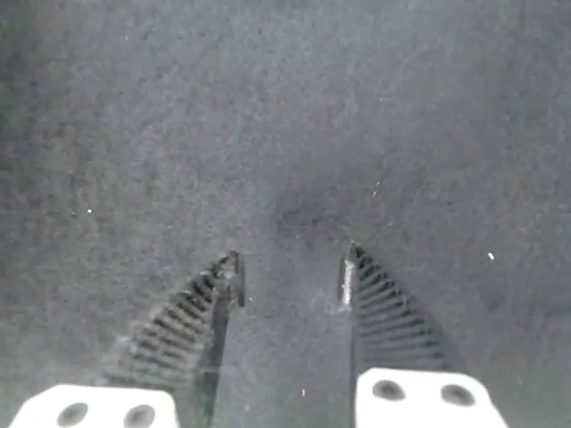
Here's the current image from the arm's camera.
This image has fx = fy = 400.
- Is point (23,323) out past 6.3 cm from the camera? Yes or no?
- Yes.
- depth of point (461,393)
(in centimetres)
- Approximately 7.7 cm.
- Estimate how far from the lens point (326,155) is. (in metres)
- Maybe 0.130 m.
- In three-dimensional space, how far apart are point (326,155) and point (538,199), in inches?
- Just about 2.9 in.
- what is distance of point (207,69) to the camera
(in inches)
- 4.8 in from the camera.
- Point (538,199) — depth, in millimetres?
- Maybe 138 mm.
